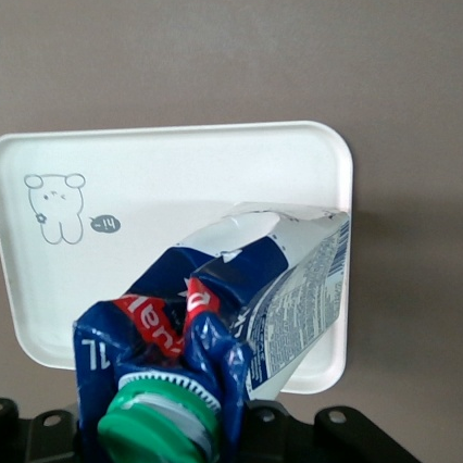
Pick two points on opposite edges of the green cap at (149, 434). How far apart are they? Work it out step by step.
Real size ≈ 2.9 cm
Edges: (98, 434), (217, 434)
Apparent size = 217 - 98 = 119 px
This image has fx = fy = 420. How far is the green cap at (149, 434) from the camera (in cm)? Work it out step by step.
Distance = focal length × real size / apparent size = 420 × 2.9 / 119 = 10.2 cm
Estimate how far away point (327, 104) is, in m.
0.300
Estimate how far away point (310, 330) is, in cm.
20.0
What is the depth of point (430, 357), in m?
0.329
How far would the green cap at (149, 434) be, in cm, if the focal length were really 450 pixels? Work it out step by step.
Distance = focal length × real size / apparent size = 450 × 2.9 / 119 = 11.0 cm
